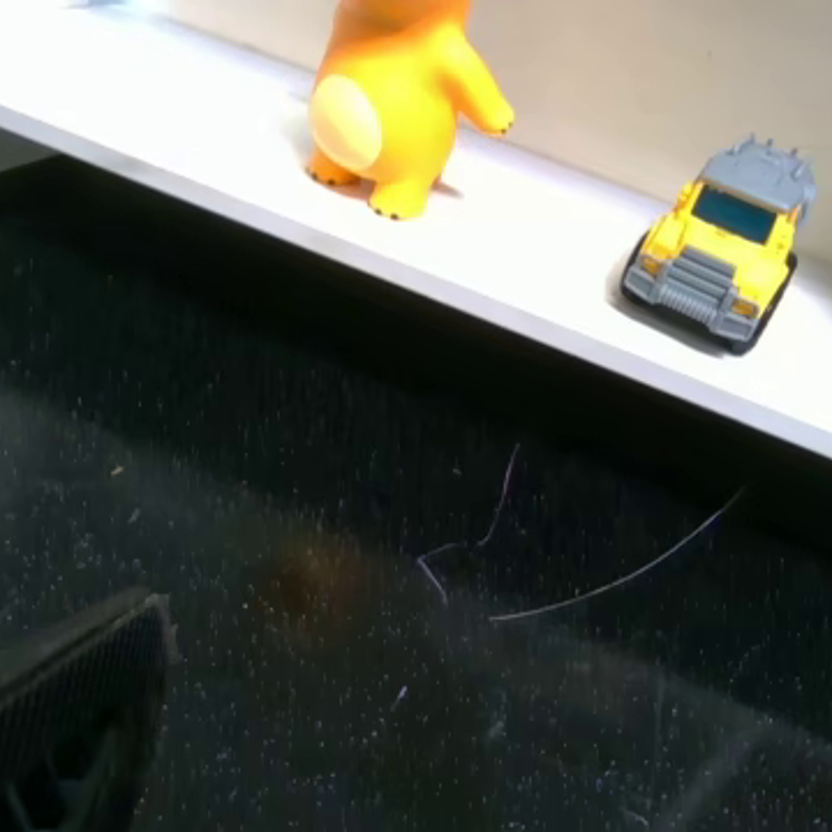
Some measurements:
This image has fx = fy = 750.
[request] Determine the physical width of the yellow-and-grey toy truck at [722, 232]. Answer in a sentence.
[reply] Measured across, the yellow-and-grey toy truck at [722, 232] comes to 2.1 inches.
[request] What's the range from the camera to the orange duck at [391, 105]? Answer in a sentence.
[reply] The orange duck at [391, 105] has a depth from the camera of 12.0 inches.
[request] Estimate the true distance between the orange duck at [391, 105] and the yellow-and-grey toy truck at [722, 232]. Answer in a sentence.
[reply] Taking depth into account, the orange duck at [391, 105] and the yellow-and-grey toy truck at [722, 232] are 5.6 inches apart.
